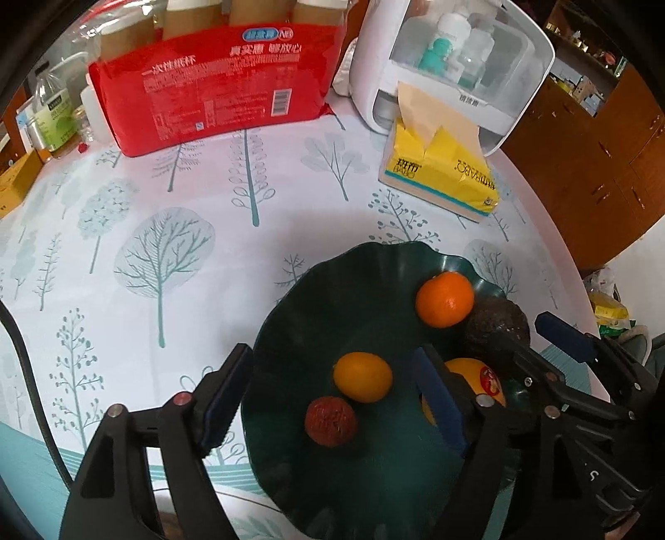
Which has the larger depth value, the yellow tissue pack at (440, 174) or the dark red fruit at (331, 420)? the yellow tissue pack
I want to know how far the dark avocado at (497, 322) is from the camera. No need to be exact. 6 inches
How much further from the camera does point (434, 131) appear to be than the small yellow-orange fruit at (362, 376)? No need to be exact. 3 inches
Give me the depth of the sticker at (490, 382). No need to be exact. 5 inches
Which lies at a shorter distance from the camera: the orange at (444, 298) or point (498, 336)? point (498, 336)
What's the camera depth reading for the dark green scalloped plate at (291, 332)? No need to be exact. 6 inches
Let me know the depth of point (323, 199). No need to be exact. 9 inches
